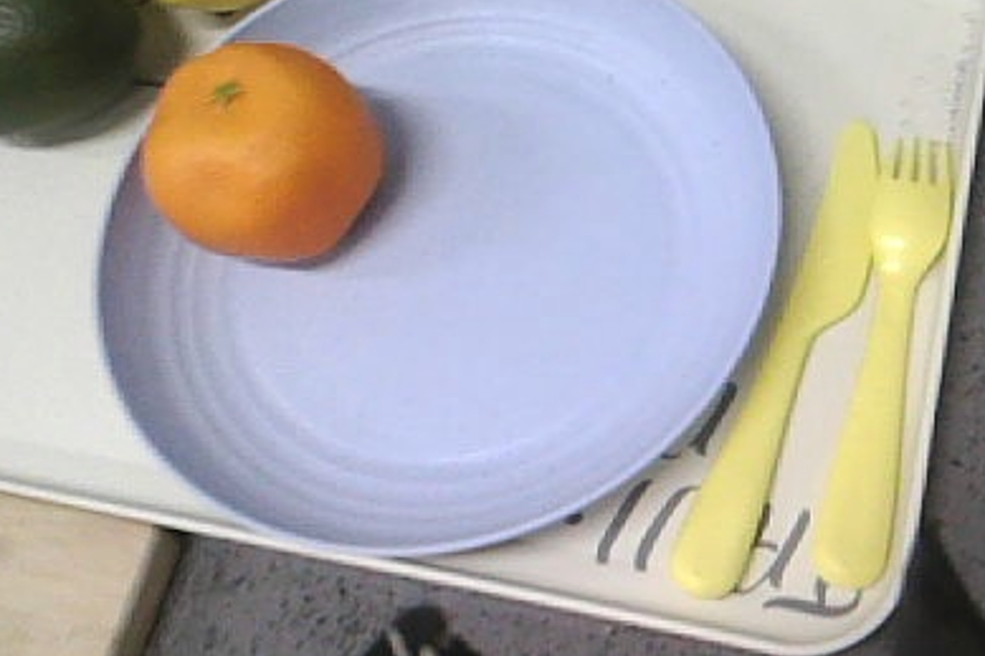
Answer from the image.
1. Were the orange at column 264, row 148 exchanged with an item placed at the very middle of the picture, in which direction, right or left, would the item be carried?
left
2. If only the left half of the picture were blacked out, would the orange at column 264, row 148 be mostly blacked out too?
yes
